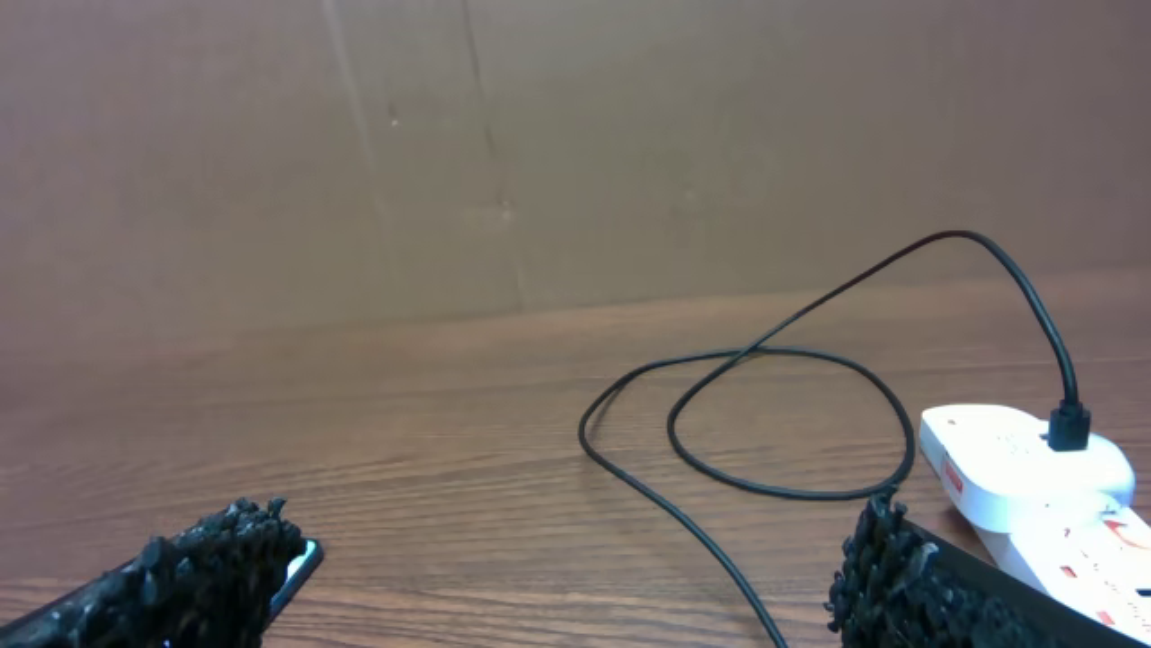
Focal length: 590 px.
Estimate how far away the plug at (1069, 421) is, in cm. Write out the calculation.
Physical size ≈ 2.2 cm
Edge pixels: (1065, 450), (1073, 404)
Size in the image = √((1073 - 1065)² + (450 - 404)²) = 47 px
Distance = focal length · physical size / size in the image = 590 · 2.2 / 47 = 27.6 cm
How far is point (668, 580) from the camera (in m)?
0.305
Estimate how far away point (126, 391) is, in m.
0.651
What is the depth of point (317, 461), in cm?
45.8
